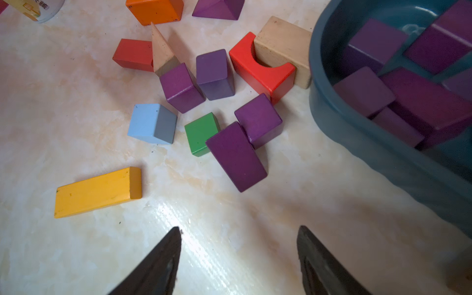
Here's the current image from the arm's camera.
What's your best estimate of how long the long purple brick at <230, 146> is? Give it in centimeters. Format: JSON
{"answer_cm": 5.2}
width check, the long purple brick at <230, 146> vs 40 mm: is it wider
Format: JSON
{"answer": false}
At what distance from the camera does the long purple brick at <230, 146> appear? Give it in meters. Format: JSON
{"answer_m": 0.130}
